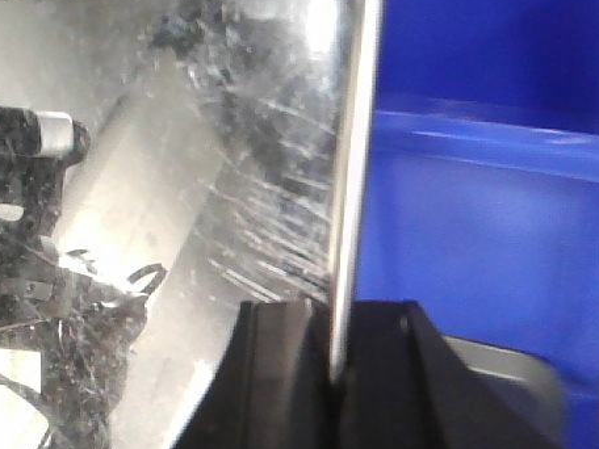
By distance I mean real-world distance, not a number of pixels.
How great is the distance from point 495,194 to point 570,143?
0.151 feet

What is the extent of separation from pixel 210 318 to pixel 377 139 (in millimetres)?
183

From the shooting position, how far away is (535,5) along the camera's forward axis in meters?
0.586

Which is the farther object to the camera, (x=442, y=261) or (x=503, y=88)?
(x=503, y=88)

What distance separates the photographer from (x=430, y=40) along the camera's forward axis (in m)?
0.661

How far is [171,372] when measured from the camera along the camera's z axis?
186 mm

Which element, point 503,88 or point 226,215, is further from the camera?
point 503,88

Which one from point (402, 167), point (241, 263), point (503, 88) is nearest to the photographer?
point (241, 263)

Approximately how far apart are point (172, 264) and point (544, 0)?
522mm

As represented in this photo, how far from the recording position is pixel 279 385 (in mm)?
97

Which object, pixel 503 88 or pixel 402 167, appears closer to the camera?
pixel 402 167

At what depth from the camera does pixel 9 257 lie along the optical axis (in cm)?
19.4

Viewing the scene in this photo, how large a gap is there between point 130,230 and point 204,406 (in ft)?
0.337

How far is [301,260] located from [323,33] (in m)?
0.056

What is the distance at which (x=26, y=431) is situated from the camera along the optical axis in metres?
0.199

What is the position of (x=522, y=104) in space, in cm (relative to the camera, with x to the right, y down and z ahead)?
(23.6, -12.8, 67.5)

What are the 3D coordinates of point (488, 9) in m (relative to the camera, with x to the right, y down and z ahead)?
(0.182, -0.208, 0.608)

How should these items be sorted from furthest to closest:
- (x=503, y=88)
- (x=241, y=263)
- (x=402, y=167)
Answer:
(x=503, y=88)
(x=402, y=167)
(x=241, y=263)

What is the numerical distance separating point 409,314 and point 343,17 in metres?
0.077

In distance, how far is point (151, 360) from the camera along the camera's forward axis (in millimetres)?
186

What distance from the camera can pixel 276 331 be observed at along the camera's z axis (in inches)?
4.29

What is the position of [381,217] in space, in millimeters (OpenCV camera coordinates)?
(47, -4, 370)

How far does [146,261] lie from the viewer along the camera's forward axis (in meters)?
0.184
